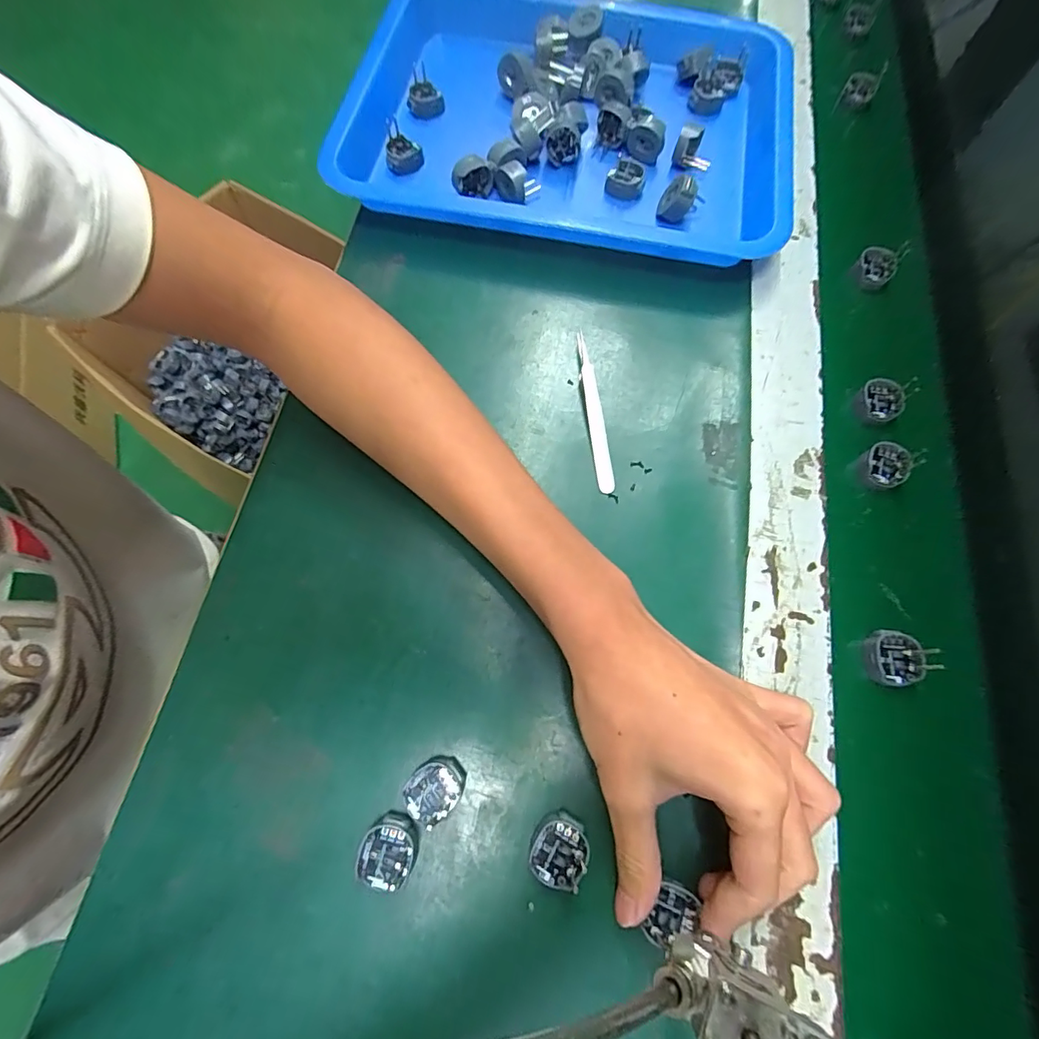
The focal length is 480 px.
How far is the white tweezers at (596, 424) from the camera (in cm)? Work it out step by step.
Edges: (579, 333), (608, 496)
Physical size parallel to the image plane ≈ 10.5 cm
Apparent size = sqrt((608 - 579)^2 + (496 - 333)^2) = 166 px
Distance from the camera = focal length * physical size / apparent size = 480 * 10.5 / 166 = 30.4 cm
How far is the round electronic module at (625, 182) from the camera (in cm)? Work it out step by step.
Edges: (624, 157), (624, 201)
Physical size parallel to the image plane ≈ 3.3 cm
Apparent size = 201 - 157 = 44 px
Distance from the camera = focal length * physical size / apparent size = 480 * 3.3 / 44 = 36.0 cm
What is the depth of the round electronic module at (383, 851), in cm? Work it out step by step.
Edges: (391, 810), (391, 892)
Physical size parallel to the image plane ≈ 3.8 cm
Apparent size = 892 - 810 = 82 px
Distance from the camera = focal length * physical size / apparent size = 480 * 3.8 / 82 = 22.2 cm
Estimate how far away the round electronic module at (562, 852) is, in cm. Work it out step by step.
Edges: (561, 811), (561, 892)
Physical size parallel to the image plane ≈ 3.7 cm
Apparent size = 892 - 811 = 81 px
Distance from the camera = focal length * physical size / apparent size = 480 * 3.7 / 81 = 21.9 cm
